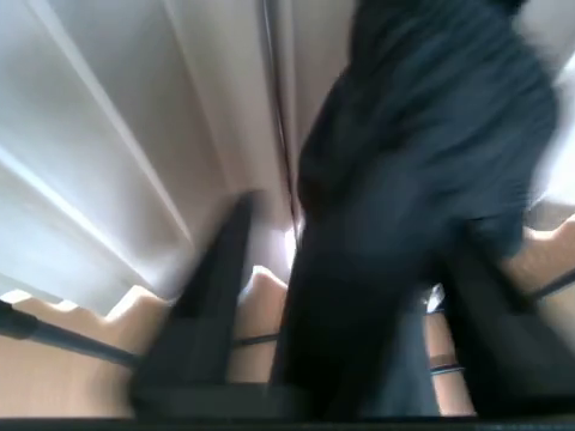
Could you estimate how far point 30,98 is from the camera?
1.809ft

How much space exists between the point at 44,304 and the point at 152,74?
1.04 meters

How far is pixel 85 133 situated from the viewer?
624 mm

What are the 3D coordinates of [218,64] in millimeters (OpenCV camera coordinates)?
(-95, -210, 546)

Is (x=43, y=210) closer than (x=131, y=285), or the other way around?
(x=43, y=210)

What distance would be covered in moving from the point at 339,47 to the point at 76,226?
2.085ft

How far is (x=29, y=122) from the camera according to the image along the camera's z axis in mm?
583

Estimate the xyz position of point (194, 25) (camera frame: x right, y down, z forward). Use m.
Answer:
(-0.116, -0.237, 0.493)

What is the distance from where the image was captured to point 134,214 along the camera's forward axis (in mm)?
833

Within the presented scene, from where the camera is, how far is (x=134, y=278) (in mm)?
1106

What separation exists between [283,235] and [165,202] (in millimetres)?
306

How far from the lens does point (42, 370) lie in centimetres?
118.0

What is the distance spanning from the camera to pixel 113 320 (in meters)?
1.24

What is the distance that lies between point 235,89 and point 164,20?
13.5 cm

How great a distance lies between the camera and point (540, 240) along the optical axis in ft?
4.02

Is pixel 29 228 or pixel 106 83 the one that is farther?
pixel 29 228

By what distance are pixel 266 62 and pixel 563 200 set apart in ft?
3.20

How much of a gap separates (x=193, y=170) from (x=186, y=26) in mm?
296

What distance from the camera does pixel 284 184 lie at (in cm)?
81.0

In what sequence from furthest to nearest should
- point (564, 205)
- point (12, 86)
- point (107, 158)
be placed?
point (564, 205) → point (107, 158) → point (12, 86)

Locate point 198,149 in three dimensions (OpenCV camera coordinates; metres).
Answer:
(-0.157, -0.117, 0.699)

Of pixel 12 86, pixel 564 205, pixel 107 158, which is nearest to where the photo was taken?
pixel 12 86

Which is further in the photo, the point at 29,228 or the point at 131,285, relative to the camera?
the point at 131,285
